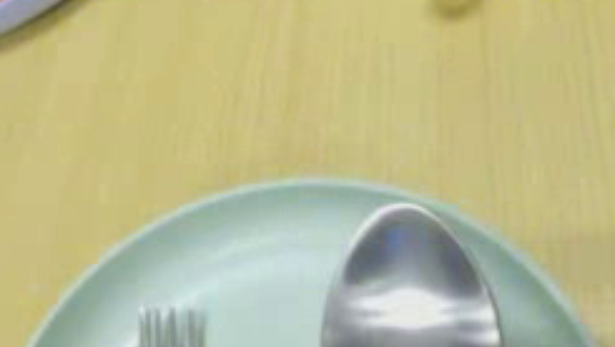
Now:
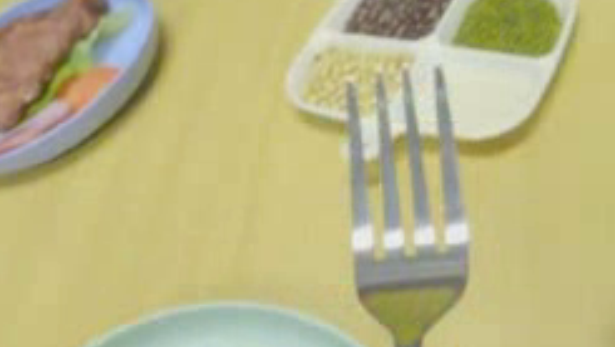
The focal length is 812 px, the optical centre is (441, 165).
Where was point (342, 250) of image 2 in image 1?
[425, 103]
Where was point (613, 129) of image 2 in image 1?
out of view
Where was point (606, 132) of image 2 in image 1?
out of view
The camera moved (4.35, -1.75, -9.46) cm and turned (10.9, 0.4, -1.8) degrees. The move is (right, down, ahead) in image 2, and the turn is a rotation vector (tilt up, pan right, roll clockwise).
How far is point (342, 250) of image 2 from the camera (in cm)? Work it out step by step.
Same point in image 1: (425, 103)
Lens distortion: too large to triangulate
Depth ≈ 39.4 cm
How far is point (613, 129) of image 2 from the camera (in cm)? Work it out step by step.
Same point in image 1: out of view, so can't triangulate
Depth ≈ 43.1 cm
